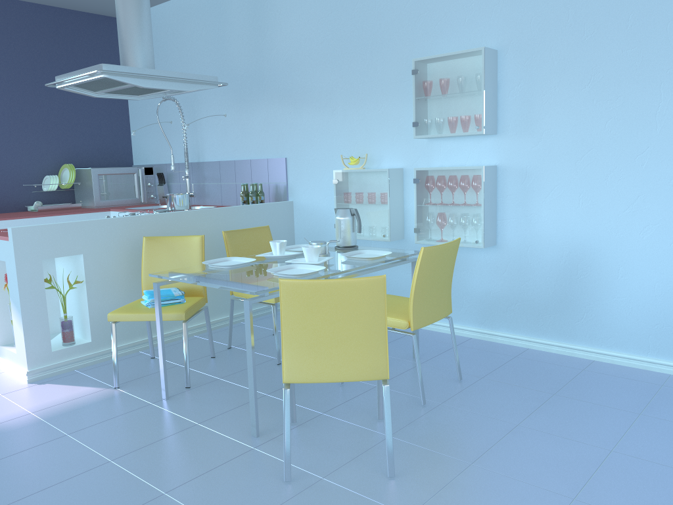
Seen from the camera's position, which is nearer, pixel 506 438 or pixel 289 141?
pixel 506 438

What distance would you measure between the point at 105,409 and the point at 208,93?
3.01 metres

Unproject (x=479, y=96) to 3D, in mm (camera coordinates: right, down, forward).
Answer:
(763, -829, 3109)

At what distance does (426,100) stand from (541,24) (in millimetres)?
703

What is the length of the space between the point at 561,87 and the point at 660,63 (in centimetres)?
45

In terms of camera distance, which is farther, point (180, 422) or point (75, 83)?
point (75, 83)

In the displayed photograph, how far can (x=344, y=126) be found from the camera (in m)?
3.94

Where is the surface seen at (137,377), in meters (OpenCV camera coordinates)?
(-1.03, 0.65, 3.03)

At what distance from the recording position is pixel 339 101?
12.9ft

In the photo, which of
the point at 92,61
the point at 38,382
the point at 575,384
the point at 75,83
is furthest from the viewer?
the point at 92,61

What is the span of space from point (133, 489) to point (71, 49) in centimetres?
449

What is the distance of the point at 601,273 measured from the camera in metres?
2.98

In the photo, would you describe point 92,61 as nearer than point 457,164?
No

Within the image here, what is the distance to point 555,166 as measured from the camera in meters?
3.05

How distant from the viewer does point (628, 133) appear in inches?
110

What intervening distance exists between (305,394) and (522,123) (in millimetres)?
1825

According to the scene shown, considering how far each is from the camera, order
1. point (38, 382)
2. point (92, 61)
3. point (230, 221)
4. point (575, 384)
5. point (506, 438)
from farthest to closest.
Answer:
point (92, 61), point (230, 221), point (38, 382), point (575, 384), point (506, 438)

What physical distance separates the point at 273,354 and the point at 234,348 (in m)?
0.28

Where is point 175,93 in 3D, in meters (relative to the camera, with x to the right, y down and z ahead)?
(-1.12, -1.11, 4.06)

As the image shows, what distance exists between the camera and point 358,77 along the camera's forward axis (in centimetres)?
381

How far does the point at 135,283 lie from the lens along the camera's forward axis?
3.42 m

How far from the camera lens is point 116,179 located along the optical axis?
522cm

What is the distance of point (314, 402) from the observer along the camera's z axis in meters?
2.62
